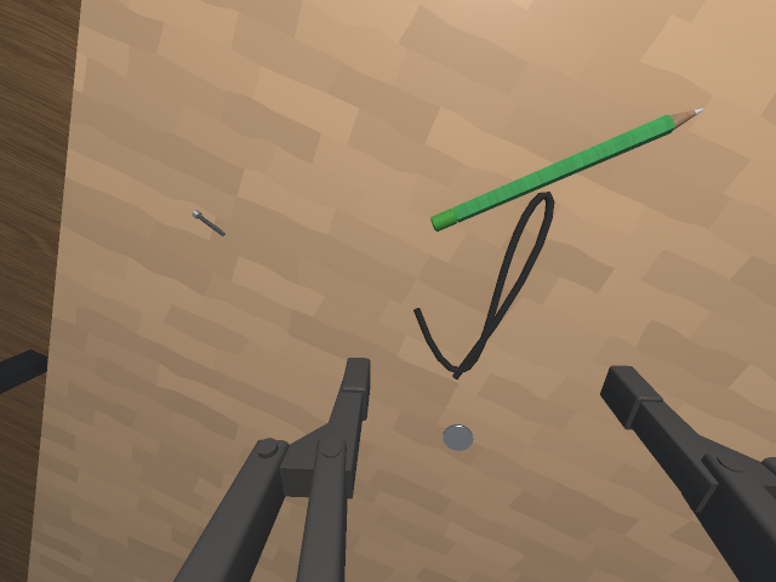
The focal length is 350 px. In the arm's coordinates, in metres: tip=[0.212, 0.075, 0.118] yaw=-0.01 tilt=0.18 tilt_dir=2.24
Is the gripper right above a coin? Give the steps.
Coin: pixel (457, 437)
Where the gripper would land: (466, 294)
Offset right in the picture: about 0.003 m
Offset up in the picture: about -0.099 m
Picture right, in the arm's axes = (cos(yaw), sin(yaw)) = (cos(-0.01), sin(-0.01)) = (1.000, -0.010)
Picture up, in the arm's axes = (-sin(yaw), cos(yaw)) = (0.010, 1.000)
Move = offset right * picture right + offset up * picture up = 0.003 * (1.000, -0.010) + (-0.099) * (0.010, 1.000) = (0.002, -0.099) m
New position = tip + move = (0.212, 0.075) + (0.002, -0.099) = (0.214, -0.024) m
Length of the move = sqrt(0.002^2 + (-0.099)^2) = 0.099 m
Lined up (within 0.02 m)? 0.099 >= 0.02, so no
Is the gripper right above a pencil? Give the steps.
Pencil: pixel (563, 169)
Where the gripper would land: (466, 294)
Offset right in the picture: about 0.039 m
Offset up in the picture: about 0.069 m
Picture right, in the arm's axes = (cos(yaw), sin(yaw)) = (cos(-0.01), sin(-0.01)) = (1.000, -0.010)
Picture up, in the arm's axes = (-sin(yaw), cos(yaw)) = (0.010, 1.000)
Move = offset right * picture right + offset up * picture up = 0.039 * (1.000, -0.010) + 0.069 * (0.010, 1.000) = (0.040, 0.069) m
New position = tip + move = (0.212, 0.075) + (0.040, 0.069) = (0.252, 0.144) m
Length of the move = sqrt(0.040^2 + 0.069^2) = 0.080 m
Lined up (within 0.02 m)? 0.080 >= 0.02, so no
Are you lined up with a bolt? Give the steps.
Bolt: pixel (207, 222)
Where the gripper would land: (466, 294)
Offset right in the picture: about -0.156 m
Offset up in the picture: about 0.036 m
Picture right, in the arm's axes = (cos(yaw), sin(yaw)) = (cos(-0.01), sin(-0.01)) = (1.000, -0.010)
Picture up, in the arm's axes = (-sin(yaw), cos(yaw)) = (0.010, 1.000)
Move = offset right * picture right + offset up * picture up = -0.156 * (1.000, -0.010) + 0.036 * (0.010, 1.000) = (-0.156, 0.038) m
New position = tip + move = (0.212, 0.075) + (-0.156, 0.038) = (0.056, 0.113) m
Length of the move = sqrt((-0.156)^2 + 0.038^2) = 0.161 m
Lined up (within 0.02 m)? 0.161 >= 0.02, so no
